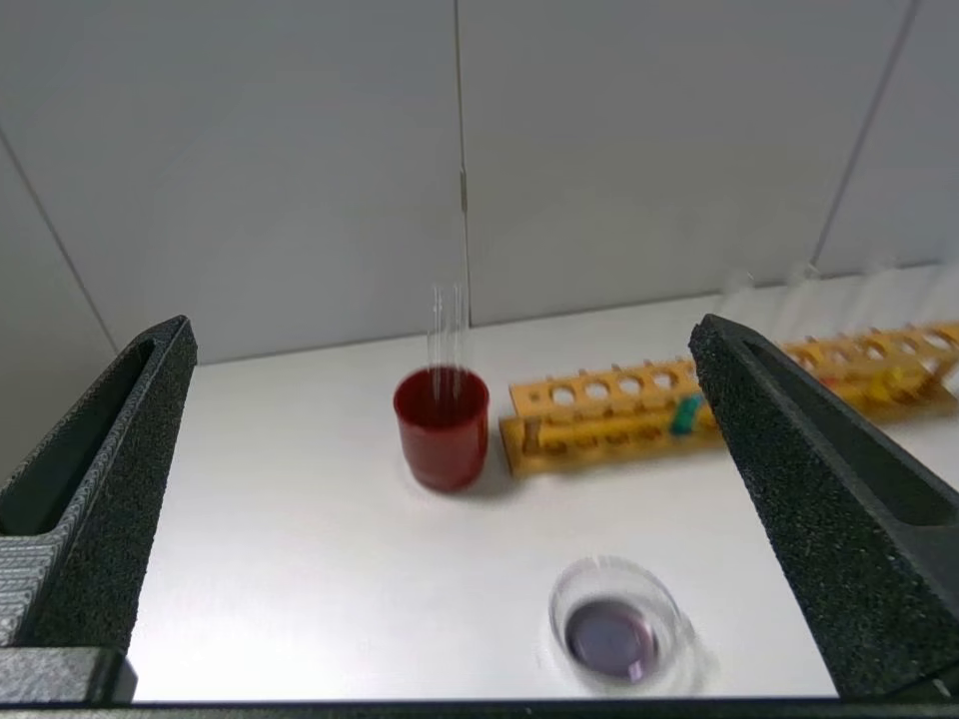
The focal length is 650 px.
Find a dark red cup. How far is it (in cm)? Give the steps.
Location: (450, 450)
Endpoints: (441, 367), (441, 491)
Apparent size = 491 - 367 = 124 px
Physical size ≈ 11.1 cm
Depth = focal length · physical size / apparent size = 650 · 11.1 / 124 = 58.2 cm
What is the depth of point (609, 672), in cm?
45.7
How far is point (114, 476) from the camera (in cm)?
8.6
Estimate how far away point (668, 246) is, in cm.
70.2
